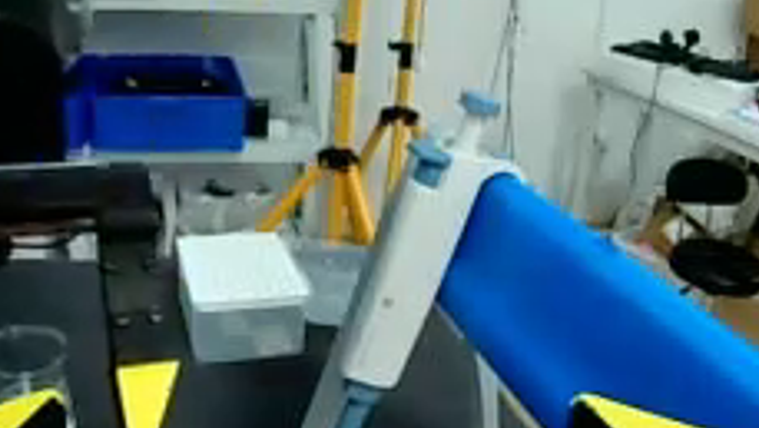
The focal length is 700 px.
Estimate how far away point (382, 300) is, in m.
0.314
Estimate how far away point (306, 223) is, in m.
2.266
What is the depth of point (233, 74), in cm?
214.5
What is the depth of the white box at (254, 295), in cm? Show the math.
Actual size ≈ 10.9 cm
Edges: (184, 301), (310, 291)
Apparent size = √((310 − 184)² + (301 − 291)²) = 126 px
Depth = focal length × actual size ÷ apparent size = 700 × 10.9 ÷ 126 = 60.6 cm
